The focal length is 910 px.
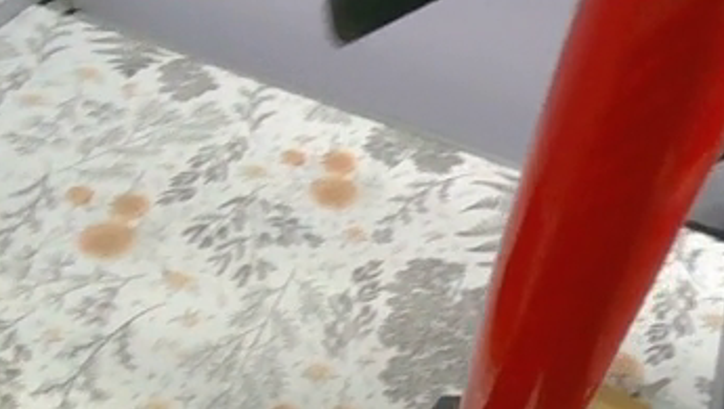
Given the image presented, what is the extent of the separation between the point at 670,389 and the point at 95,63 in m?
0.587

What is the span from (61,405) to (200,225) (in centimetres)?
18.7

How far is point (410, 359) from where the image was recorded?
25.67 inches

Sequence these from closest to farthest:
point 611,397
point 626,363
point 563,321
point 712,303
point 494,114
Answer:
point 563,321
point 611,397
point 626,363
point 712,303
point 494,114

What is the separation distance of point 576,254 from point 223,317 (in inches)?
24.26

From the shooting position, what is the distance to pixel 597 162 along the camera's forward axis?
64 millimetres

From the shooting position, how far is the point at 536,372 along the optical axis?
8.1 cm

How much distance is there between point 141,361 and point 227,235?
0.448 ft

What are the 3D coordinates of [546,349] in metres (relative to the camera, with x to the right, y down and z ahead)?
(0.016, 0.013, 0.078)

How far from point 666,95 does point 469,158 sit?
78.2 cm

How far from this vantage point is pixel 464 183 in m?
0.811

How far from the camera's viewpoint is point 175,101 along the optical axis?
2.806 ft

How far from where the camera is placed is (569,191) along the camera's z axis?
0.218ft

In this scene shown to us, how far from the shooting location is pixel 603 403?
0.609 meters

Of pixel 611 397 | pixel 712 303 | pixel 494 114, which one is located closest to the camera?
pixel 611 397

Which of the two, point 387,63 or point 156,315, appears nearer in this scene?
point 156,315

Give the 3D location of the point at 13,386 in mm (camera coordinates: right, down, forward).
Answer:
(-218, 118, 611)

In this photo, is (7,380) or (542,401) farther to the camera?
(7,380)

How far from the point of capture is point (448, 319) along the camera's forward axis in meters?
0.683

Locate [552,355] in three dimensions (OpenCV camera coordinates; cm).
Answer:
(1.7, 1.3, 7.8)

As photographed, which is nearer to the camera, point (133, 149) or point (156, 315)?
point (156, 315)

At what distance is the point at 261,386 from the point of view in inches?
24.63

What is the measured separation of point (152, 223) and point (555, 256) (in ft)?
2.255
